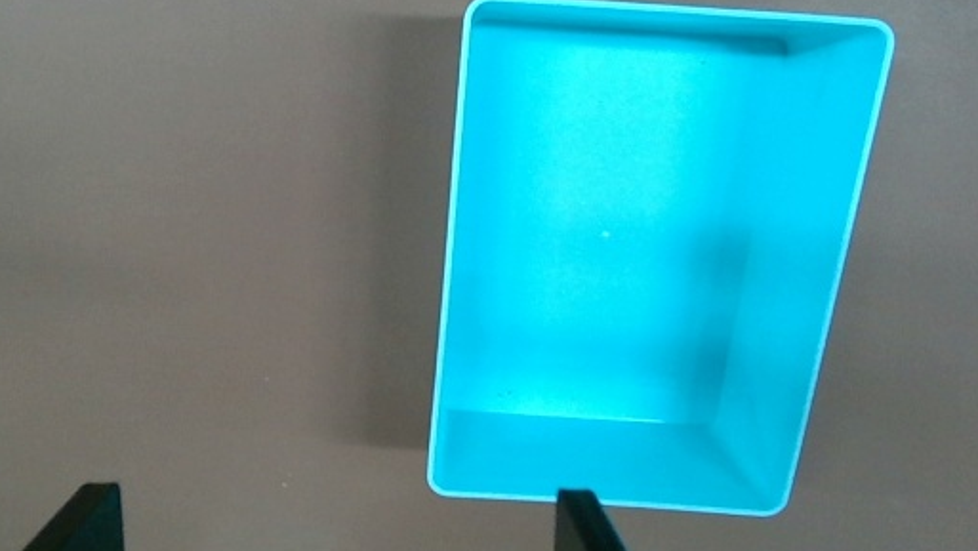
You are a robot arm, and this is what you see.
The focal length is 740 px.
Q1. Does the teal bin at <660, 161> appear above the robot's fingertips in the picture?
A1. Yes.

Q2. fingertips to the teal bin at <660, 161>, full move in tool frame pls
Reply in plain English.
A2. 8.0 in right, 2.8 in up and 14.7 in forward.

